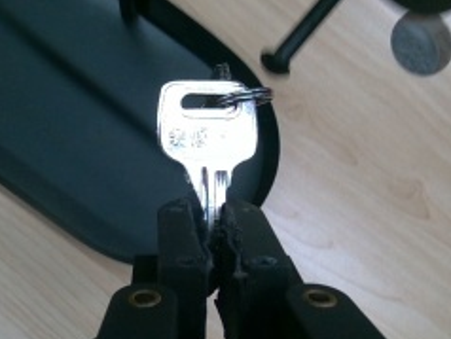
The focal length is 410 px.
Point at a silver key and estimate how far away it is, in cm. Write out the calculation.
Pixel: (205, 135)
Opposite edges: (169, 156), (251, 156)
Size in the image = 251 - 169 = 82 px
True size ~ 2.1 cm
Depth = focal length * true size / size in the image = 410 * 2.1 / 82 = 10.5 cm
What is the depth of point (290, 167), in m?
0.290
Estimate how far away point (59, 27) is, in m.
0.276
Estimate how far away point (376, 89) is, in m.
0.299
